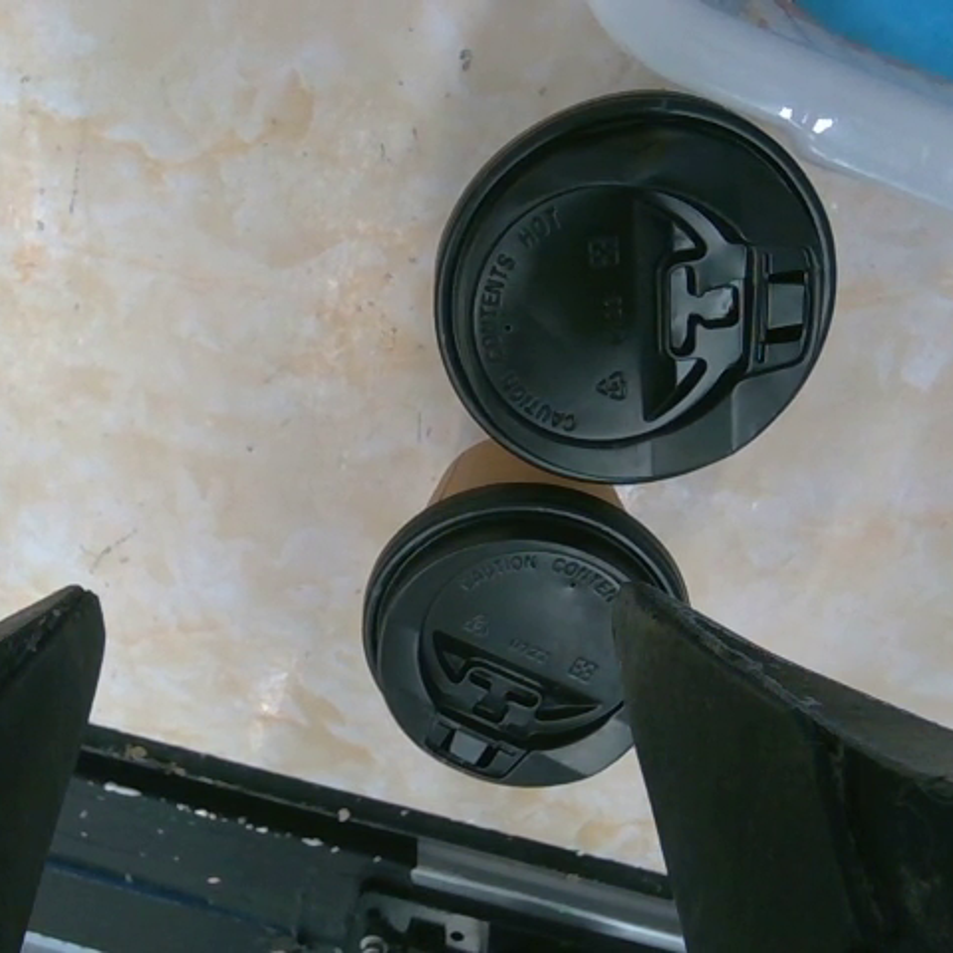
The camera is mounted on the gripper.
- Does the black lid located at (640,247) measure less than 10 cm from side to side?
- Yes
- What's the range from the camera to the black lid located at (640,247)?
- 18.3 cm
